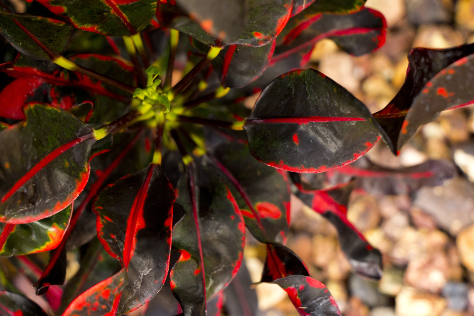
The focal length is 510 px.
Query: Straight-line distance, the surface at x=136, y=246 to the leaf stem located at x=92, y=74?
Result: ~8.1 cm
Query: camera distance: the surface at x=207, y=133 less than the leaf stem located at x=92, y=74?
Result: no
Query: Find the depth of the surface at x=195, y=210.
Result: Depth: 24.5 cm.
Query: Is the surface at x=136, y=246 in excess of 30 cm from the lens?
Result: no
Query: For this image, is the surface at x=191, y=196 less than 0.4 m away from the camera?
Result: yes
